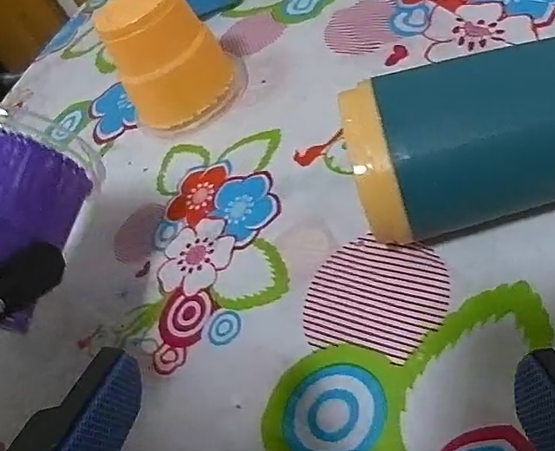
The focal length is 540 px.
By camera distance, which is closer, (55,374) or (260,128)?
(55,374)

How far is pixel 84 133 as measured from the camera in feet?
1.211

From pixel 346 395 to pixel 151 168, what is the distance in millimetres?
186

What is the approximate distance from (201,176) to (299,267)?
0.091 meters

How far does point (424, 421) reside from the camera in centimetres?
16.6

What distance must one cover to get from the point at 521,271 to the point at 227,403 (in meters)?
0.123

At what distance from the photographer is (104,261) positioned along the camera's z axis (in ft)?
0.909

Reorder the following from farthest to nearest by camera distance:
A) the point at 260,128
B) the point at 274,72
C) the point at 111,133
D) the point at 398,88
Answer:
the point at 111,133 > the point at 274,72 > the point at 260,128 > the point at 398,88

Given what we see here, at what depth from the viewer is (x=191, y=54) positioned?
0.288m

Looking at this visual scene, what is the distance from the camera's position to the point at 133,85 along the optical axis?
0.295m

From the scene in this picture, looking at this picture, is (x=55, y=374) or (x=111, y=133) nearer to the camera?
(x=55, y=374)

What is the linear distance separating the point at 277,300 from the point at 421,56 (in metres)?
0.158

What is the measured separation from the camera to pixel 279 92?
30.6 cm

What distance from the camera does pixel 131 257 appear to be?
270 mm

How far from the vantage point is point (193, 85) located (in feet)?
0.976

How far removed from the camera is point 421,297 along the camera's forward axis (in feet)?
0.638

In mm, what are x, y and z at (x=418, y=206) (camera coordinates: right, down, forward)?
(48, -6, 176)

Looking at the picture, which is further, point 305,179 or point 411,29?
point 411,29

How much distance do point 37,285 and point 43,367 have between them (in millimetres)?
85

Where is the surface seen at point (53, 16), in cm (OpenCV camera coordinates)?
(-43.0, -38.6, 89.1)

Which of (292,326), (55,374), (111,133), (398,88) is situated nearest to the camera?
(398,88)

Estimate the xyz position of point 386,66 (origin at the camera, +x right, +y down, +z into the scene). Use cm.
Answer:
(6.0, -8.9, 28.3)

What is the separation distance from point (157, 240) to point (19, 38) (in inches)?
36.08
